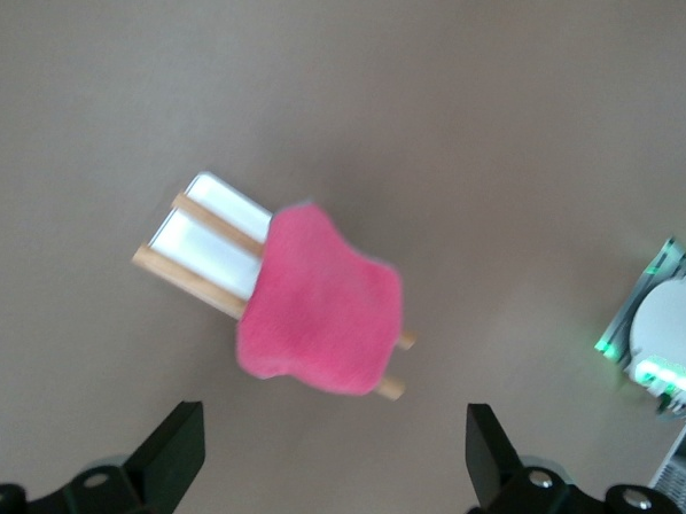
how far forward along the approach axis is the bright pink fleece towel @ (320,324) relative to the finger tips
Roughly 7.3 in ahead of the tips.
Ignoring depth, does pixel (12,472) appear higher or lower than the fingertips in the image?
Pixel (12,472) is lower in the image.
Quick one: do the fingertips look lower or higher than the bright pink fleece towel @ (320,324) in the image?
The fingertips are lower in the image.
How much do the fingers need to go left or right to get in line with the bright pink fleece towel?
Roughly 1.0 in to the left for the bright pink fleece towel.
